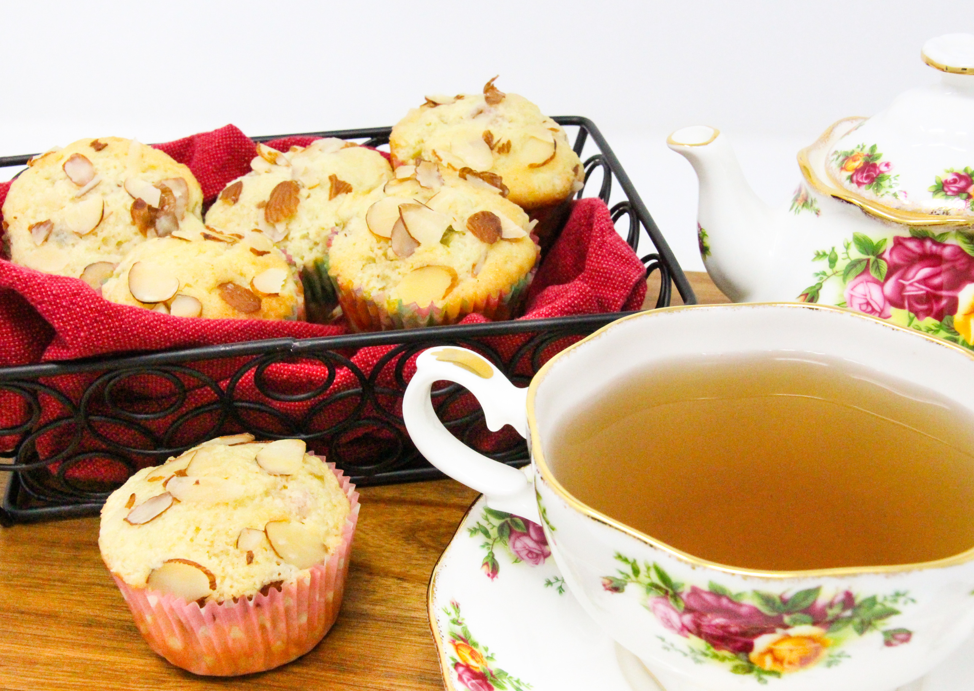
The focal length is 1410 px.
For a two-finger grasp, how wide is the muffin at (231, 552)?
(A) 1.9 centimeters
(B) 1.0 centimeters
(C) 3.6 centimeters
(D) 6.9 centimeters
D
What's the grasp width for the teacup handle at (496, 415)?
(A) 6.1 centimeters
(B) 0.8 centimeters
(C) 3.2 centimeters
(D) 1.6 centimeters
C
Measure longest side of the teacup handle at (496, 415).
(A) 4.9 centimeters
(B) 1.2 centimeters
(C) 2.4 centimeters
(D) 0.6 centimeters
A
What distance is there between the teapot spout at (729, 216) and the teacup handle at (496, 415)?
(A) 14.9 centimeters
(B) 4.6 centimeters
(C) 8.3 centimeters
A
